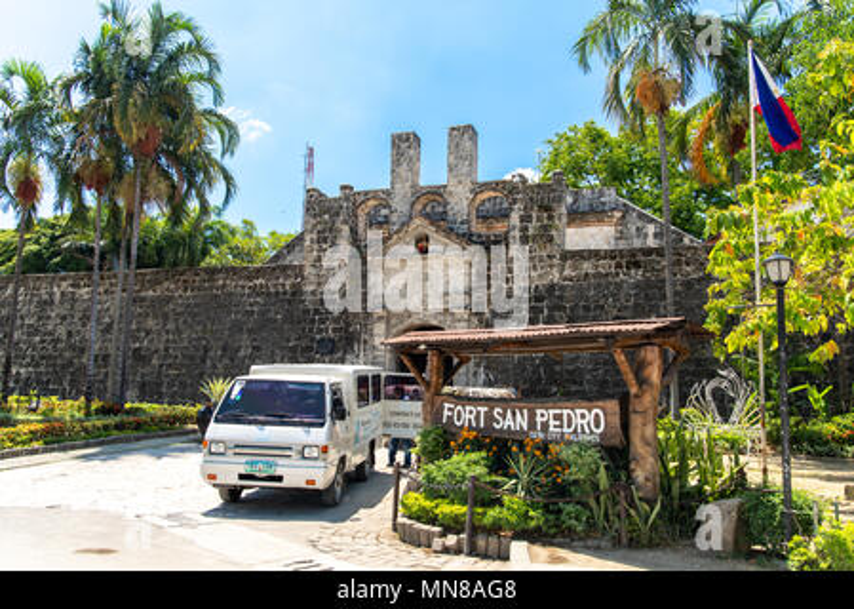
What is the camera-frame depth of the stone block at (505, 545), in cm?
655.9
